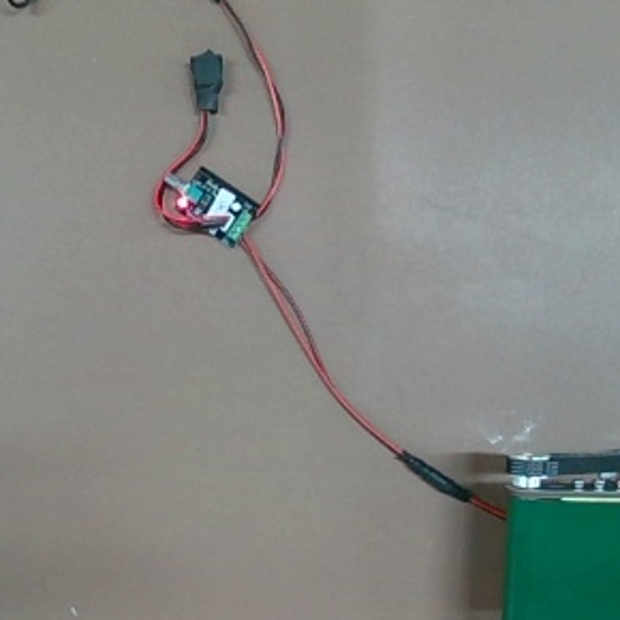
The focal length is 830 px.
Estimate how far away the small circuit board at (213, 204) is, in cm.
55.7
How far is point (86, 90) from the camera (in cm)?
56.6
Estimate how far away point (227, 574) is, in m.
0.610
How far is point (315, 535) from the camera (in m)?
0.606
